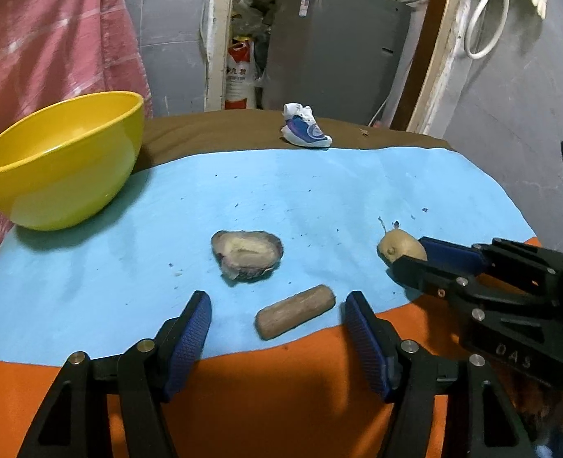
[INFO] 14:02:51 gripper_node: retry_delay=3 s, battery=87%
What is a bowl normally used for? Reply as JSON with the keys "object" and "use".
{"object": "bowl", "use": "holding food or other items"}

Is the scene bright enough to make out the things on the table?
Yes, the light is good enough to see them clearly.

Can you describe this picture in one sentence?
Black gripper jaws reach over a table covered in blue, orange and brown, with a few small brownish and tan items, a crumpled white and blue wrapper and a yellow bowl on it.

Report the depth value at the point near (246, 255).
around 0.125 m

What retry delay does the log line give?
The log line gives a retry delay of 3 s.

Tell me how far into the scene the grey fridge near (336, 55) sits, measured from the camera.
around 0.848 m

